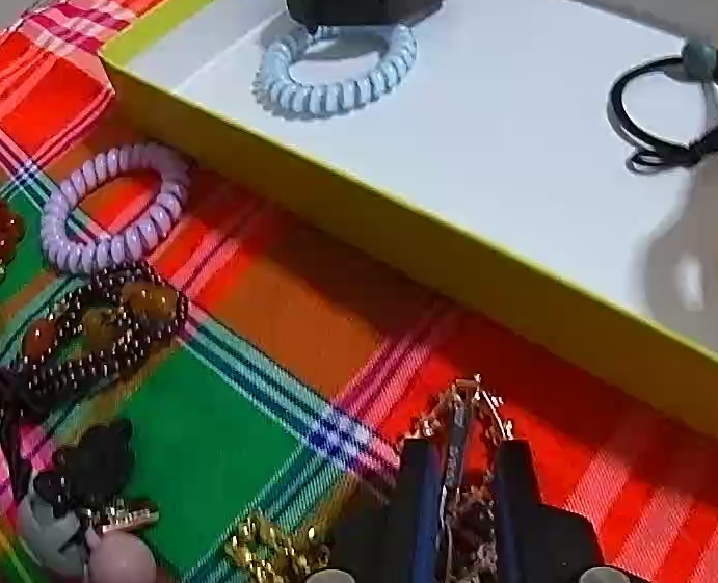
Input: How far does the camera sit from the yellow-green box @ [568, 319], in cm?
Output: 12.1 centimeters
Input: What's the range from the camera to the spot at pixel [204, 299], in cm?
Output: 16.8 centimeters
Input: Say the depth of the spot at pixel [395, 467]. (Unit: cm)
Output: 13.2 centimeters
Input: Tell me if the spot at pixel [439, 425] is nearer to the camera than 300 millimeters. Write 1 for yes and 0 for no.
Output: 1
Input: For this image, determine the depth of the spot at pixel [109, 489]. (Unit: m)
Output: 0.134 meters
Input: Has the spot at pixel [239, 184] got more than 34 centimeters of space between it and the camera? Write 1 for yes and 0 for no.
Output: 0
